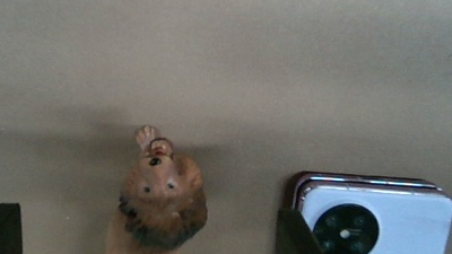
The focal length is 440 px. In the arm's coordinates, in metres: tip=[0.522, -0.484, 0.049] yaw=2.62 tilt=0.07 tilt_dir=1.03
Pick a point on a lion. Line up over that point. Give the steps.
Lion: at (147, 239)
Going straight down, the gripper lands at: (150, 235)
Offset right in the image ≈ -0.001 m
Offset up in the image ≈ 0.000 m
Image right, in the arm's axes = (cos(yaw), sin(yaw)) = (cos(2.62), sin(2.62)) = (-0.867, 0.498)
Image up, in the arm's axes = (-sin(yaw), cos(yaw)) = (-0.498, -0.867)
Move = offset right * image right + offset up * image up = -0.001 * (-0.867, 0.498) + 0.000 * (-0.498, -0.867) = (0.001, 0.000) m
Goal = tip + move = (0.522, -0.484) + (0.001, 0.000) = (0.523, -0.484) m
Length of the move = sqrt(0.001^2 + 0.000^2) = 0.001 m
Lined up before the move (within 0.02 m)? 0.001 < 0.02, so yes
